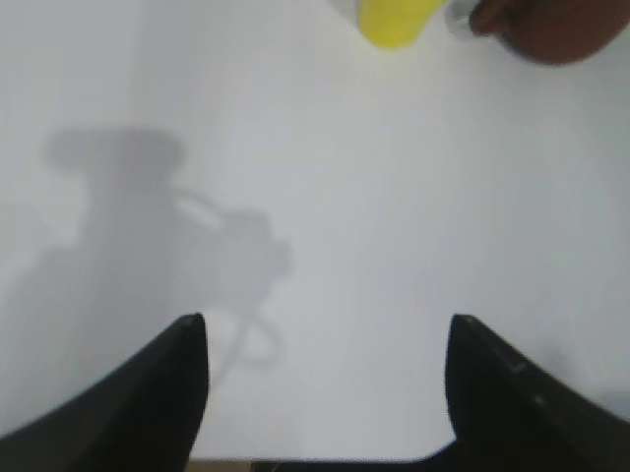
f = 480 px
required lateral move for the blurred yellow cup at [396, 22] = Right.
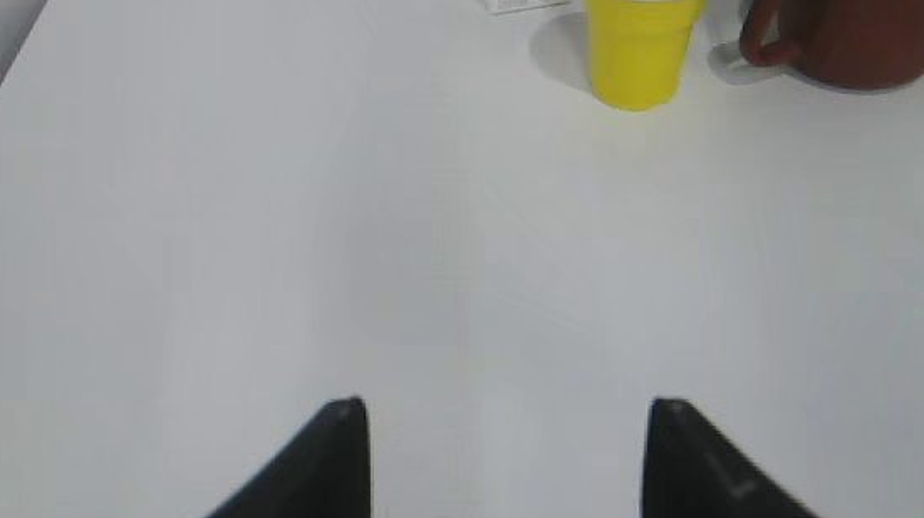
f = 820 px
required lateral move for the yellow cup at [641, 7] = Right.
